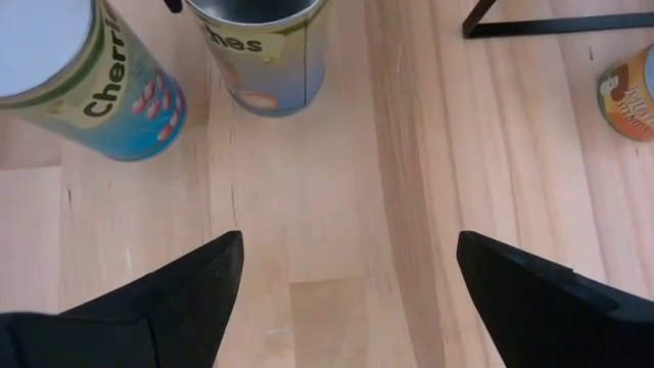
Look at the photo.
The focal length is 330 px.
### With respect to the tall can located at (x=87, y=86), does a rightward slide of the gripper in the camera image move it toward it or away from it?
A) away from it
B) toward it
A

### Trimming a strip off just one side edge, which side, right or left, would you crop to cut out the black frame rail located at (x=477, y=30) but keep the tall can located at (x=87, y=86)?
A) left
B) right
B

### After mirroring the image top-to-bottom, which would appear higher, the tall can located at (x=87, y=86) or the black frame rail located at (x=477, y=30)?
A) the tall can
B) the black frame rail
A

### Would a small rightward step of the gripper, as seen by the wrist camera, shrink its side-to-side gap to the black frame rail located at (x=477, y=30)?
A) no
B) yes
B

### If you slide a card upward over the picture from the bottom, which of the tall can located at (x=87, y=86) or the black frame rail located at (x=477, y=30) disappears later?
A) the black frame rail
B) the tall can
A

